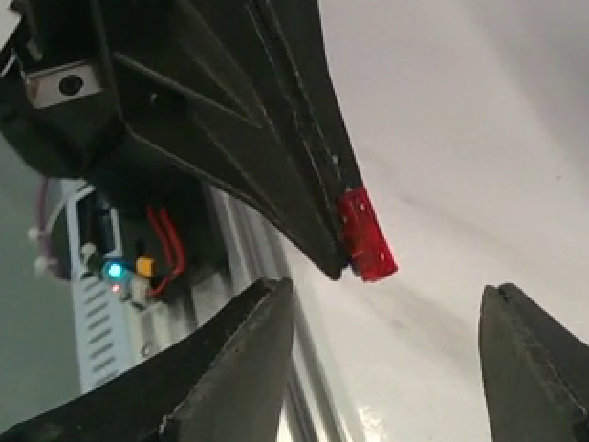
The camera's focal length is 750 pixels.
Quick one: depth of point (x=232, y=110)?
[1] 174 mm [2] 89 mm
[1] 174 mm
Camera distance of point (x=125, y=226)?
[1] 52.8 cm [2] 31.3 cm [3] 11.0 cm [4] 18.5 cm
[1] 52.8 cm
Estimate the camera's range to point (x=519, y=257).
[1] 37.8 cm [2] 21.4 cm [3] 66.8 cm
[1] 37.8 cm
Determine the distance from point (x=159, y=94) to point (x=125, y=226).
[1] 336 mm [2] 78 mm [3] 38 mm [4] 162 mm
[1] 336 mm
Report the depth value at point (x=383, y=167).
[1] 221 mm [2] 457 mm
[2] 457 mm
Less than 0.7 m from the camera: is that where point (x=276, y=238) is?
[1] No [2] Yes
[2] Yes
